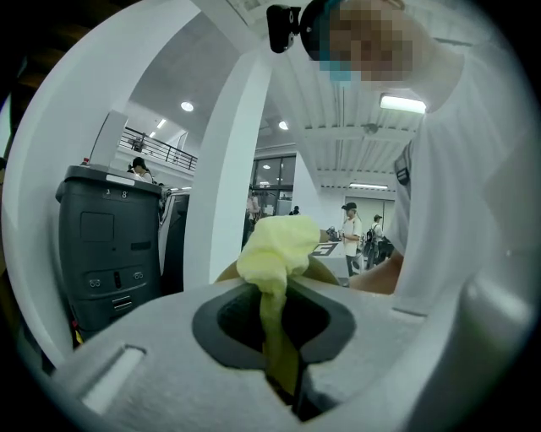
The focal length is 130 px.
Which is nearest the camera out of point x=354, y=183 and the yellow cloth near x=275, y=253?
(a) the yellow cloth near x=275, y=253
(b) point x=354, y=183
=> a
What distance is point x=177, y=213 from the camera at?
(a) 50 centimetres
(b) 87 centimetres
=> b
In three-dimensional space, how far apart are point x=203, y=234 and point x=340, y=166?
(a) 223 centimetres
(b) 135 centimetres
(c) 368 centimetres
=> c
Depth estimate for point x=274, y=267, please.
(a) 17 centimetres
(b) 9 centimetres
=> b
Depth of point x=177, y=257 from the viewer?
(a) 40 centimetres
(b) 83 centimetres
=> b
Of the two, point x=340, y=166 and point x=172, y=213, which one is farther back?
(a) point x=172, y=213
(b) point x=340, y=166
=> b
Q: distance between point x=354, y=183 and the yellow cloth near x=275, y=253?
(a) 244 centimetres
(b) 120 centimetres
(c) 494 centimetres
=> c
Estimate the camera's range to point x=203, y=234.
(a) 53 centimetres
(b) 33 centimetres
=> a
